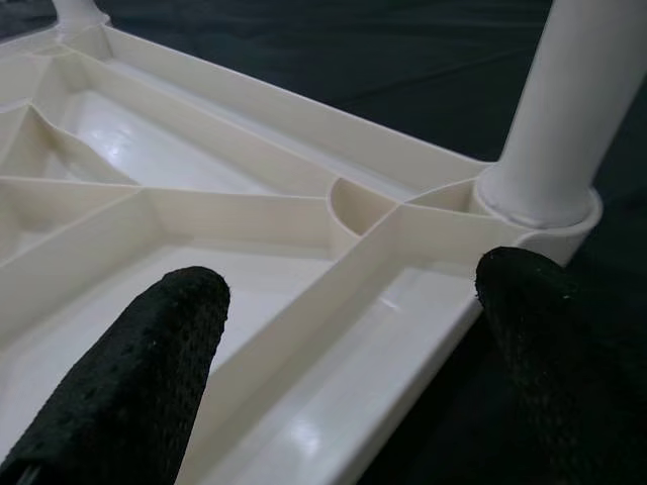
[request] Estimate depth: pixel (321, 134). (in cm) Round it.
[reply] 26 centimetres
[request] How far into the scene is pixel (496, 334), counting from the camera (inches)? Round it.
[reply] 4 inches
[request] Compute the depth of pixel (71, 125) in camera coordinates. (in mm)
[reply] 308 millimetres
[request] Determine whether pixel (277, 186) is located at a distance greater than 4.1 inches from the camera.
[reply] Yes
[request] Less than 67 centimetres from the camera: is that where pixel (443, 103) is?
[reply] Yes
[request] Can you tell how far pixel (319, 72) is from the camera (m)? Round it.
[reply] 0.36 metres
